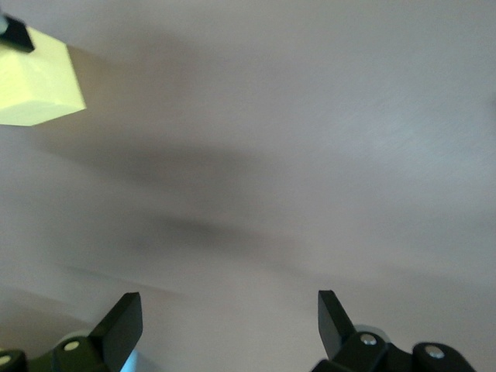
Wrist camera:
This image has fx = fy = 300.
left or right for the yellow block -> left
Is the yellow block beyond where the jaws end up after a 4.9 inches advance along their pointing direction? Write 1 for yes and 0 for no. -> 0
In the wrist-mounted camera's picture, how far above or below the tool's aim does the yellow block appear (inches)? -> up 4.9
